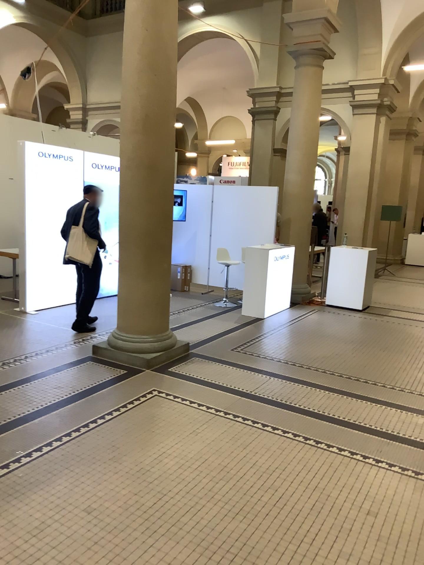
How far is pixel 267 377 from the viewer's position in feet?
14.4

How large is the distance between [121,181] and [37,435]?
2.34 meters

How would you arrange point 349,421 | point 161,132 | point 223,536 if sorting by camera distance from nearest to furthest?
1. point 223,536
2. point 349,421
3. point 161,132

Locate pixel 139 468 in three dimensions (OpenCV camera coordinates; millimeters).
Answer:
(-439, 1114, 2805)

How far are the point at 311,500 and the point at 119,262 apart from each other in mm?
2792

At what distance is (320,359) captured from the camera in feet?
16.3

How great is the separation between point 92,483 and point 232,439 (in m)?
0.99

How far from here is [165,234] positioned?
457 centimetres

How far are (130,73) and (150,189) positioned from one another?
1031 mm

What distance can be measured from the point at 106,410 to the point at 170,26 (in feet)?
11.2

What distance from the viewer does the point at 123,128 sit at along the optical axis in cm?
426

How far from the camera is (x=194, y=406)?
12.2 ft

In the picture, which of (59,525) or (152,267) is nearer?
(59,525)

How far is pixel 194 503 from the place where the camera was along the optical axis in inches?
98.7

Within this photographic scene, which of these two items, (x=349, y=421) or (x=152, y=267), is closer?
(x=349, y=421)

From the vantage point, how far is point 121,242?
4.49 metres

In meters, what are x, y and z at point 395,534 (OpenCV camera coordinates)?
(0.91, 1.27, 2.36)

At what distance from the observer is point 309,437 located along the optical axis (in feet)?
10.8

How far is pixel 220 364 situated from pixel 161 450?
1738 mm

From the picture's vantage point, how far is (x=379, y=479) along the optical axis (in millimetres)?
2830

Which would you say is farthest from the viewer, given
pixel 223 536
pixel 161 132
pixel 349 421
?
pixel 161 132

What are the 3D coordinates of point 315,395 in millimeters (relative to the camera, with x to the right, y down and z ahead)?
(884, 982, 4051)
